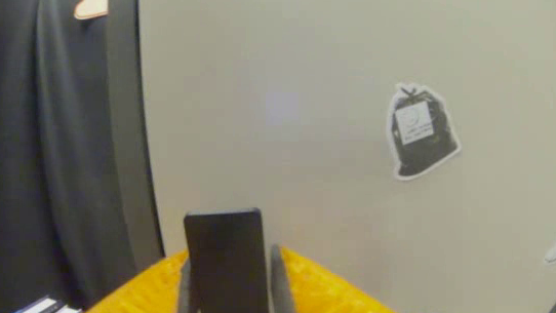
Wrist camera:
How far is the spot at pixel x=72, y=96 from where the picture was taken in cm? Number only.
77.2
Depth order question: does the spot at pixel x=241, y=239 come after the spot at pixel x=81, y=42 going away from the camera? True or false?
false
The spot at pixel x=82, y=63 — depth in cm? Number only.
75.9
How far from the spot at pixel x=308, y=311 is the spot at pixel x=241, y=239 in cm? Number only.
4.1
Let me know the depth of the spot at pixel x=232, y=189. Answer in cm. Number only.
13.4
